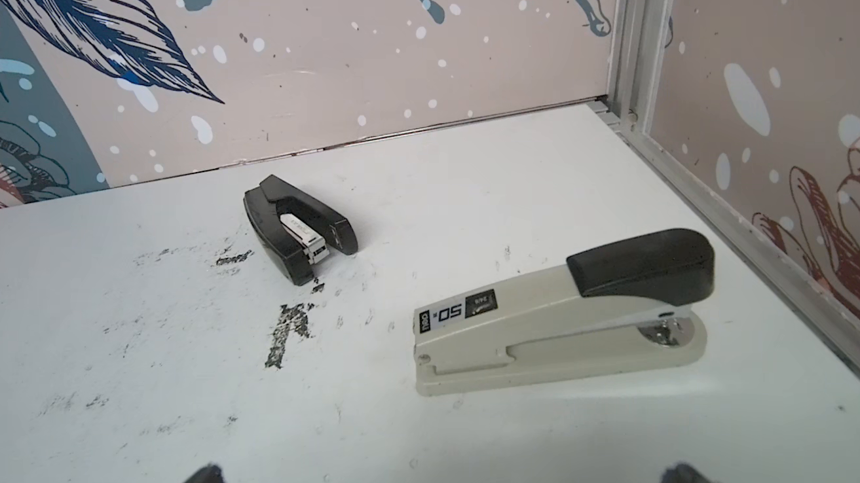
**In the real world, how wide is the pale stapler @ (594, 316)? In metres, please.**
0.055

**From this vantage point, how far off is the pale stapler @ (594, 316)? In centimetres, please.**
20.5

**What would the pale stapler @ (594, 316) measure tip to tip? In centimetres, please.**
14.0

